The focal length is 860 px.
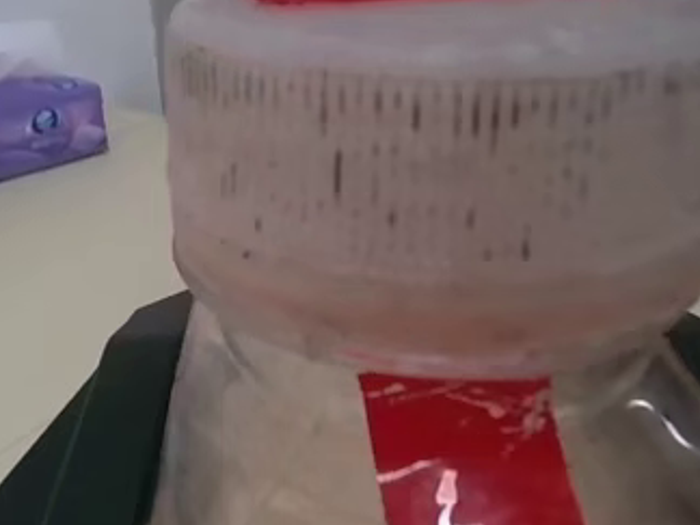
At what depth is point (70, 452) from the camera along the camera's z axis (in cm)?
6.7

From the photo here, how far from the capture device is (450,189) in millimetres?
56

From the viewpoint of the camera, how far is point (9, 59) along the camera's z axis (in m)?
0.691

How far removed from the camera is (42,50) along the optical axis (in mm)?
714
